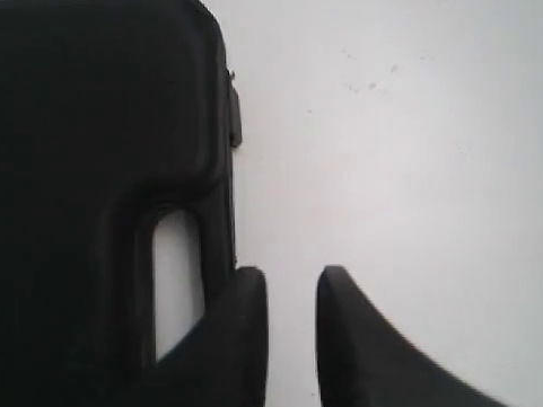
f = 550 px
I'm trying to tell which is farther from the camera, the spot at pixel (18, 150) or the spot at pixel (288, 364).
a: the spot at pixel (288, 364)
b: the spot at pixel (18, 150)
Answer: a: the spot at pixel (288, 364)
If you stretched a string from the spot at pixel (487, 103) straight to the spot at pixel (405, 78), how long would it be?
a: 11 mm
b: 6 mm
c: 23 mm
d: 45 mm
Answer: d: 45 mm
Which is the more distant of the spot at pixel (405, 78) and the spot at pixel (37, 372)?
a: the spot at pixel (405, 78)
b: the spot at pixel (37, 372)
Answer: a: the spot at pixel (405, 78)
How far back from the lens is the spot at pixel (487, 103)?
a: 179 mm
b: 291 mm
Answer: b: 291 mm
